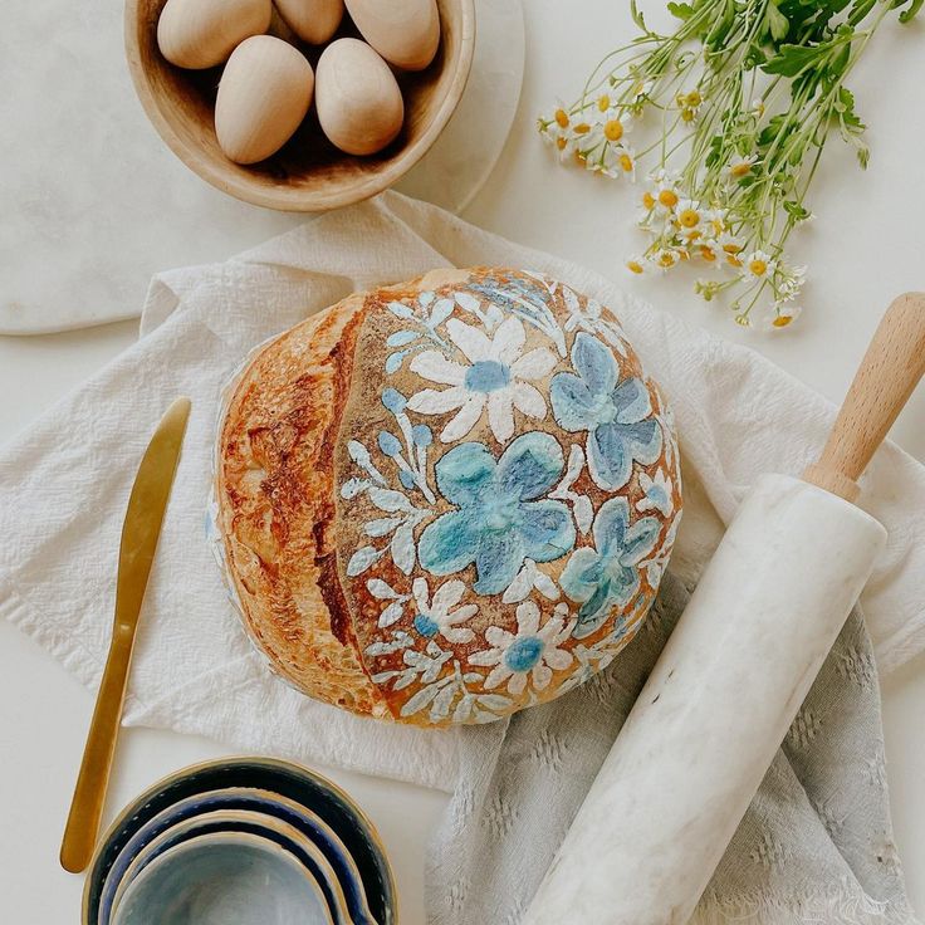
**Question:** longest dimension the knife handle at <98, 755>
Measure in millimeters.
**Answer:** 116 millimetres

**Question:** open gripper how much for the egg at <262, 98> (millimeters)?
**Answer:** 38 millimetres

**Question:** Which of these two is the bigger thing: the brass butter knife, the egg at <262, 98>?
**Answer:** the brass butter knife

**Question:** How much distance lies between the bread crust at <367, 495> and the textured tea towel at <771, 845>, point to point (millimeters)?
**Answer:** 255 millimetres

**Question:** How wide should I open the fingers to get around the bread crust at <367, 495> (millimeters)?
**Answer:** 189 millimetres

